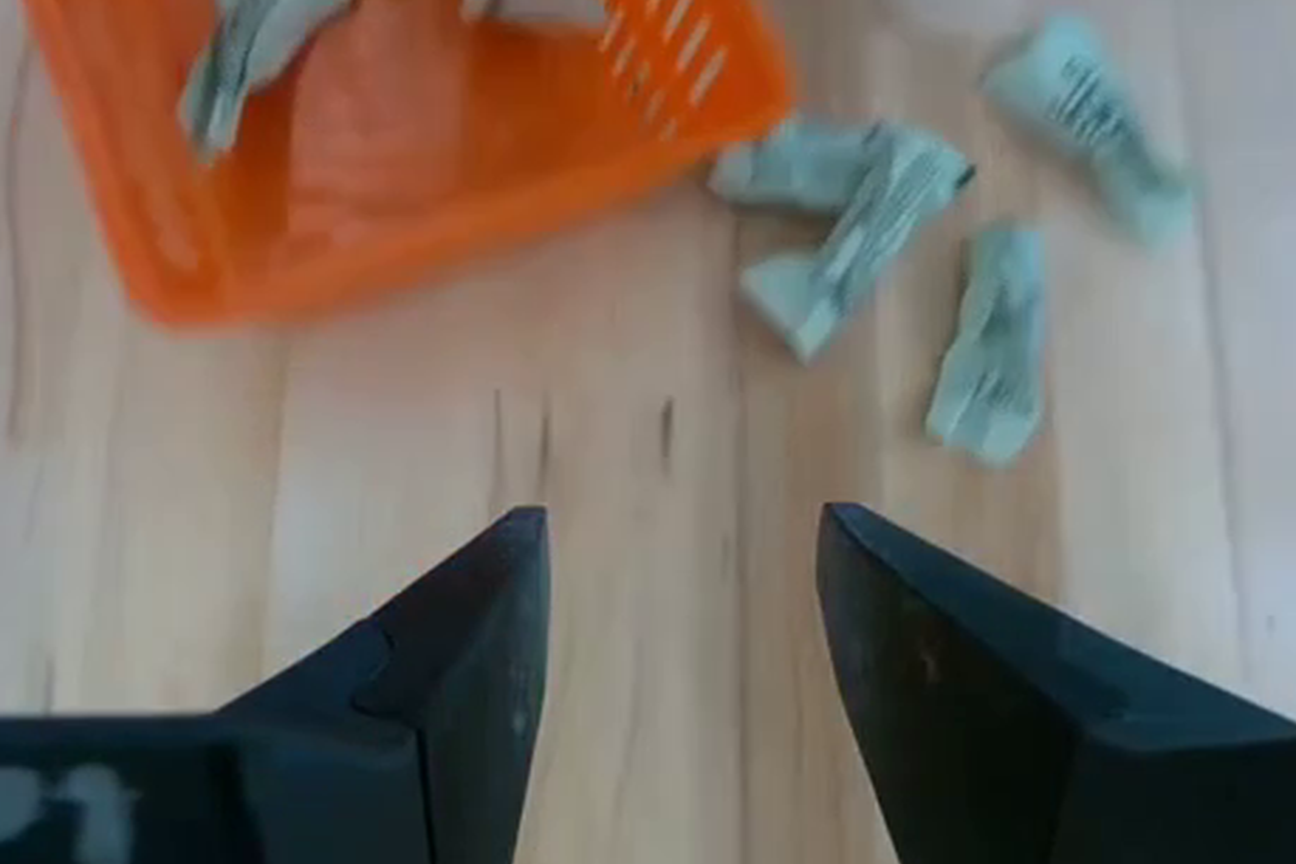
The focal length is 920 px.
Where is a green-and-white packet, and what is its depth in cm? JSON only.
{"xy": [1051, 83], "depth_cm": 22.4}
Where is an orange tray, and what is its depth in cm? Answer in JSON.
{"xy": [444, 136], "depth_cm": 20.5}
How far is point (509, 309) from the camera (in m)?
0.20
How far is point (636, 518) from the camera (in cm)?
19.7
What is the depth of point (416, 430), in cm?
19.4
